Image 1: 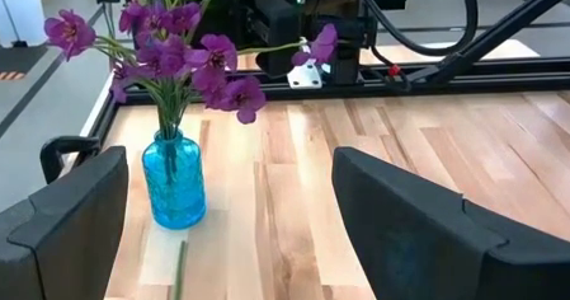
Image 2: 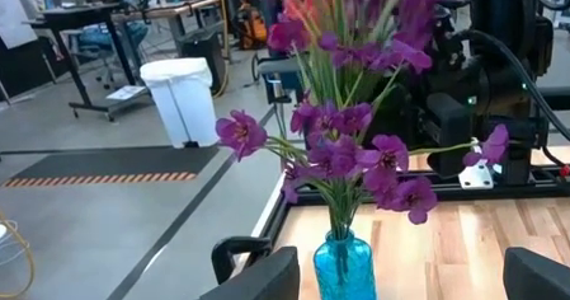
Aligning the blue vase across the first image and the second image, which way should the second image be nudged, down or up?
up
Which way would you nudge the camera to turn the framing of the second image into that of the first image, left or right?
right
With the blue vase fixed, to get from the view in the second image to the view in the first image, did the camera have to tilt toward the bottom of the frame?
yes
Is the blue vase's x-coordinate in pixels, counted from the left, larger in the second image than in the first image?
yes
